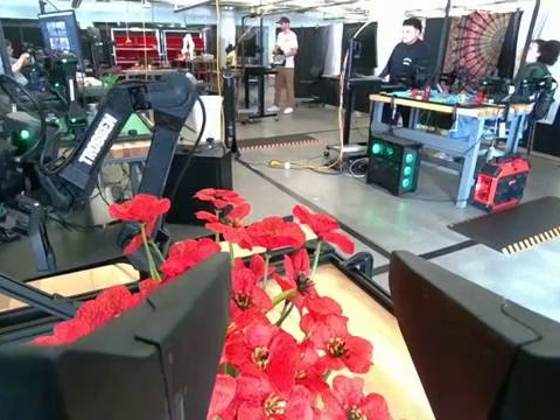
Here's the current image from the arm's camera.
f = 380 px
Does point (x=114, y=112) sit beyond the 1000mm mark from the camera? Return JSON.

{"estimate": false}

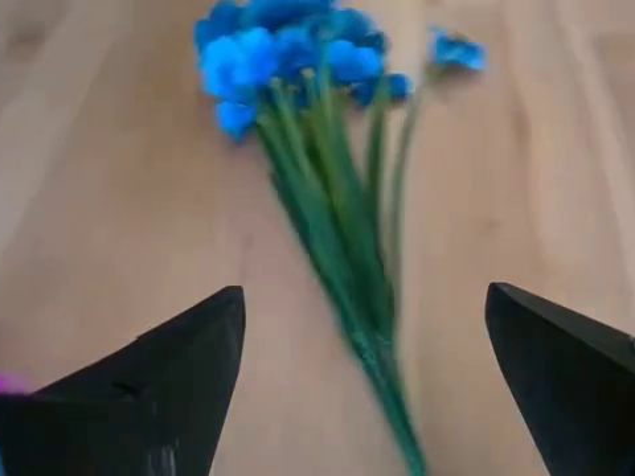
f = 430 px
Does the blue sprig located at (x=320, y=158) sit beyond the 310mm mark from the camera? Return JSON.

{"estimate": false}

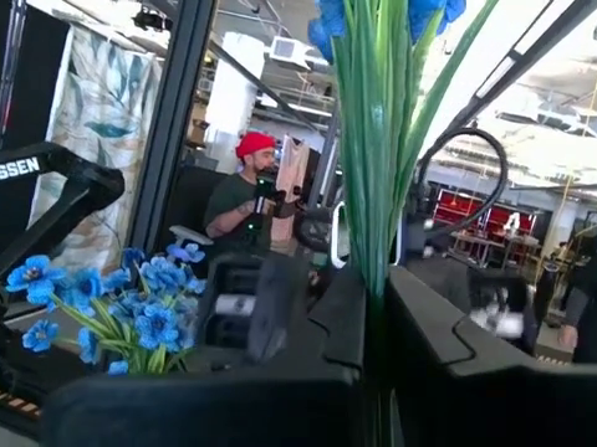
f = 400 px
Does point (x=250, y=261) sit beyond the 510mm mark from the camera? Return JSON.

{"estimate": false}

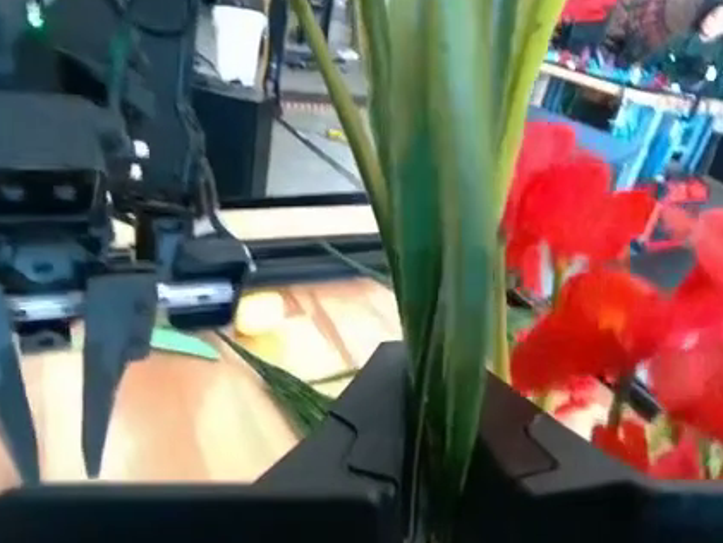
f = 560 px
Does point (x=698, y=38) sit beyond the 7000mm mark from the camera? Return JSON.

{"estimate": false}

